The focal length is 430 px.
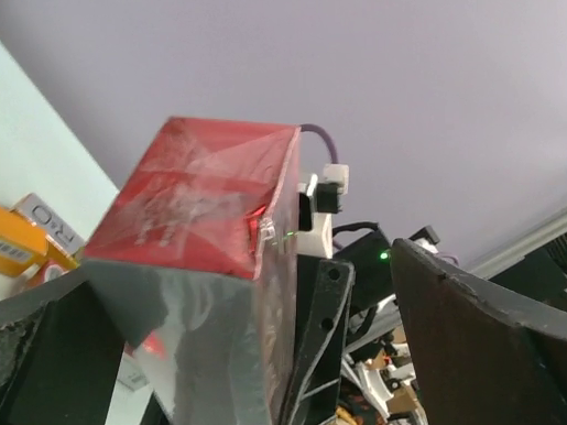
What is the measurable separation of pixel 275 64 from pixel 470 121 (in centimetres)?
42.2

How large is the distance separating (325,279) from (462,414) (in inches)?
7.30

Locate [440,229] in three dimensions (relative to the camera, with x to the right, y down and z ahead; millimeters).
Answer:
(350, 37, 971)

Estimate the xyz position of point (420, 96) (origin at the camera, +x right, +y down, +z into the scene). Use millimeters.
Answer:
(278, -237, 876)

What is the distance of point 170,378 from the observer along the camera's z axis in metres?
0.132

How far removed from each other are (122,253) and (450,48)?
0.902 m

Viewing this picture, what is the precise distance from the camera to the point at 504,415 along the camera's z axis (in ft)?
0.266

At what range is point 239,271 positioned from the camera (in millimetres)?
93

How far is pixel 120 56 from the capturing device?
0.816 meters

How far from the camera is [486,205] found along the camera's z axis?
0.962m

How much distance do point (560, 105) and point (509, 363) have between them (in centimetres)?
101.1

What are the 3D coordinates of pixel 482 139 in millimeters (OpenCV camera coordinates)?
(420, -155, 912)

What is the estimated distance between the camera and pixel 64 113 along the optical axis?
33.14 inches

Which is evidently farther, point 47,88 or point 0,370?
point 47,88

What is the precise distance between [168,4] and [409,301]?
0.825 m

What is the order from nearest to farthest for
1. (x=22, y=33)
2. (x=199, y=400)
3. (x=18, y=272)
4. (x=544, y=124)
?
(x=199, y=400) < (x=18, y=272) < (x=22, y=33) < (x=544, y=124)

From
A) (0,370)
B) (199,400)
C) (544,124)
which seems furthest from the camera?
(544,124)

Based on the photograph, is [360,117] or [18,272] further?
[360,117]

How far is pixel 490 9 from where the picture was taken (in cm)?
82.9

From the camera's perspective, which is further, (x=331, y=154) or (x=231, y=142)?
(x=331, y=154)

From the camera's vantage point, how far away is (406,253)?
13.4 centimetres

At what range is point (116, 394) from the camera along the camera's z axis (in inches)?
20.71

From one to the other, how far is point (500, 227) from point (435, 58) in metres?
0.408
